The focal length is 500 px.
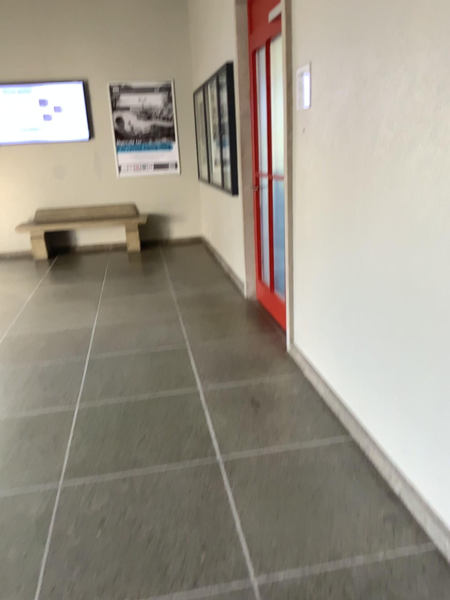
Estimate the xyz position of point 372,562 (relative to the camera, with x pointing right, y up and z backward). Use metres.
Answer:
(0.49, -0.88, -1.65)

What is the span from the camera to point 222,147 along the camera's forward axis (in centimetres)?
470

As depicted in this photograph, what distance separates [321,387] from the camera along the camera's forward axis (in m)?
2.80

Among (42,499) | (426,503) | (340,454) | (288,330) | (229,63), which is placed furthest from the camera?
(229,63)

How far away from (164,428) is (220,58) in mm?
3346

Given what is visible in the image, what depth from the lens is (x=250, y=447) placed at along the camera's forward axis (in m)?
2.32

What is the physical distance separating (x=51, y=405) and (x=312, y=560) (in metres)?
1.72

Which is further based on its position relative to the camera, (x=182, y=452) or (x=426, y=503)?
(x=182, y=452)

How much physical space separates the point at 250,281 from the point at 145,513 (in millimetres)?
2623

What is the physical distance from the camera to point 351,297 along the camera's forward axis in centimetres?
226

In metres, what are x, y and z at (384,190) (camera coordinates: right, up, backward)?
(0.59, 0.41, -1.86)

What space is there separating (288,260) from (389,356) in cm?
120

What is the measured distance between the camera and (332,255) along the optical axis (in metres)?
2.44

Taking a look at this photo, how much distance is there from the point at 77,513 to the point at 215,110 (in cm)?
390

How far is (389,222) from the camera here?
1854 millimetres

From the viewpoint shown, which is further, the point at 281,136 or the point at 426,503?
the point at 281,136

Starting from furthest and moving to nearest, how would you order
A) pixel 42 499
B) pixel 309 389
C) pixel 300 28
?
pixel 309 389 > pixel 300 28 > pixel 42 499

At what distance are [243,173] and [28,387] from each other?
7.57 feet

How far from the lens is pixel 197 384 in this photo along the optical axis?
2.96m

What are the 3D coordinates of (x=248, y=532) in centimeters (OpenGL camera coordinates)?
(8, -85, -182)

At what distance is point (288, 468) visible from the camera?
2.15 metres

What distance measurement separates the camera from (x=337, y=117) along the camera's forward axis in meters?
2.20

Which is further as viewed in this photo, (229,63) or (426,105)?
(229,63)
